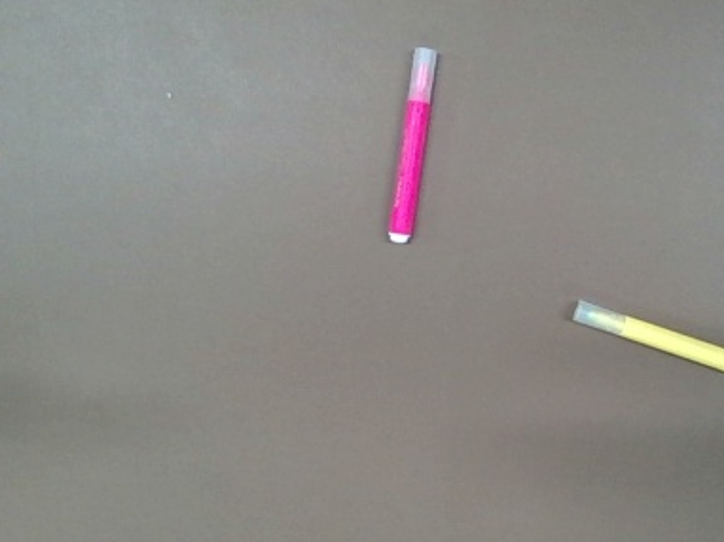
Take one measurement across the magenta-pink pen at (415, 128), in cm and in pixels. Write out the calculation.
Actual size ≈ 13.5 cm
Edges: (399, 242), (427, 47)
Size in the image = √((427 − 399)² + (242 − 47)²) = 197 px
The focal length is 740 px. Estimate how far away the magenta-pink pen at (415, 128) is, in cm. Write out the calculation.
Distance from the camera = focal length × actual size / size in the image = 740 × 13.5 / 197 = 50.7 cm
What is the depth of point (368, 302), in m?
0.54
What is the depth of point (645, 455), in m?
0.56
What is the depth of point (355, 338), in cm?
54.5
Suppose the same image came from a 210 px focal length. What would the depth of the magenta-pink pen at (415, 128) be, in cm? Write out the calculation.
Distance from the camera = focal length × actual size / size in the image = 210 × 13.5 / 197 = 14.4 cm
